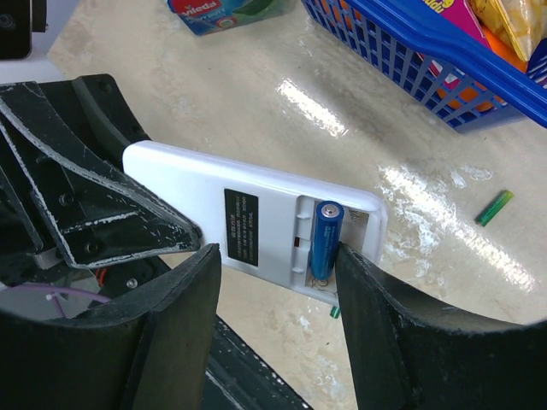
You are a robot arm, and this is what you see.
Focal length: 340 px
**In 3D, how far are the fingertips from the blue battery at (329, 213)?**
3.6 cm.

**What is the Euclidean distance from the gripper fingertips to the green battery at (500, 201)?**
29.9 cm.

**How distant is the blue basket at (394, 34) from the gripper fingertips?**
13.3 cm.

